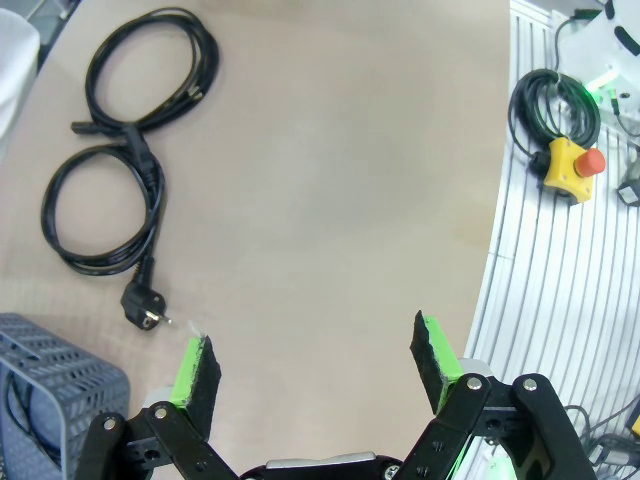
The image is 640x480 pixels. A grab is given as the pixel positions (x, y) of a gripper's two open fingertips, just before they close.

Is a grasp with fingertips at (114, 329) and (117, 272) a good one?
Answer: No

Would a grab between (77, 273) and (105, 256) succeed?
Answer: No

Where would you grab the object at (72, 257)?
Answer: [[87, 284], [94, 245]]

